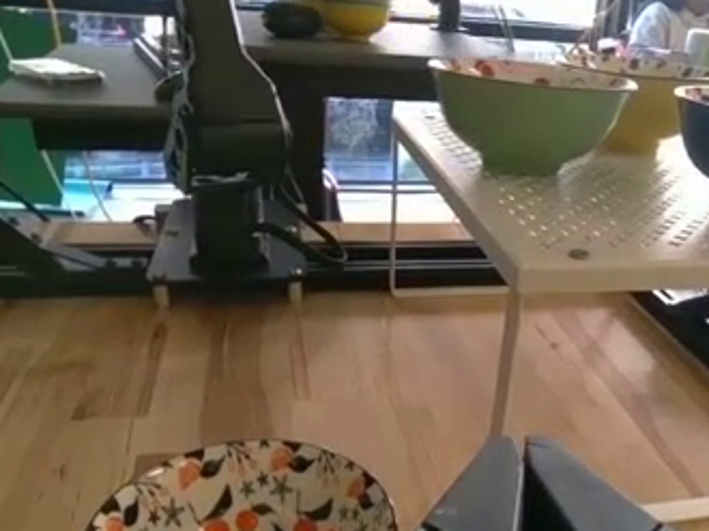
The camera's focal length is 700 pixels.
Input: Find the left/right offset of the flowered bowl located at (529, 110) relative to the tips of the gripper.
A) 2.4 centimeters to the left
B) 2.4 centimeters to the right
Output: B) 2.4 centimeters to the right
Input: how much to nudge the hand left or right for the white perforated rack located at (621, 226)
A) 6.7 centimeters to the right
B) 6.7 centimeters to the left
Output: A) 6.7 centimeters to the right
Input: Moving forward 10 centimeters along where it's aimed, does the hand stay short of the white perforated rack located at (621, 226)?
A) No
B) Yes
Output: B) Yes
